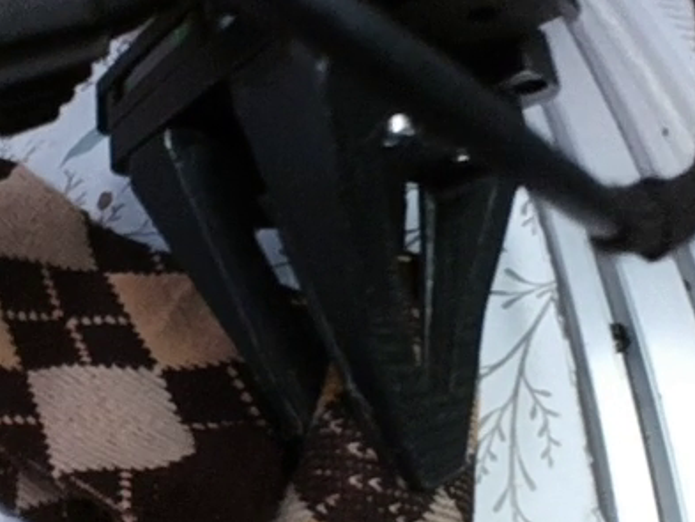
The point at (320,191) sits 3.5 inches from the camera.
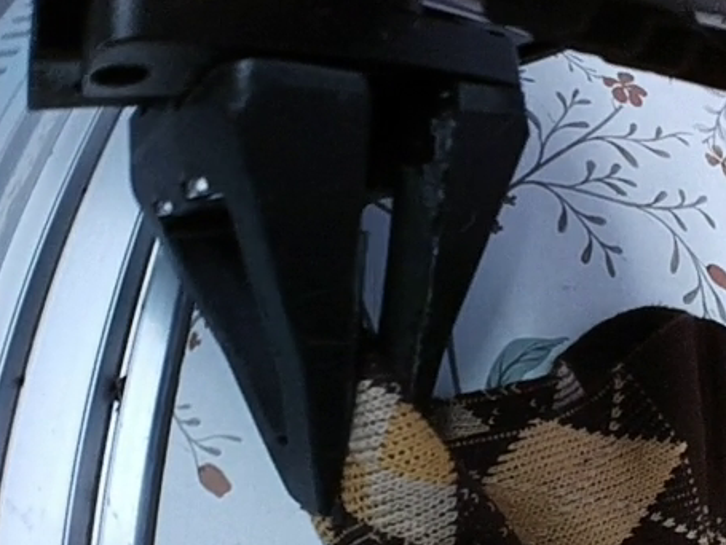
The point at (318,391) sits 3.2 inches from the camera.
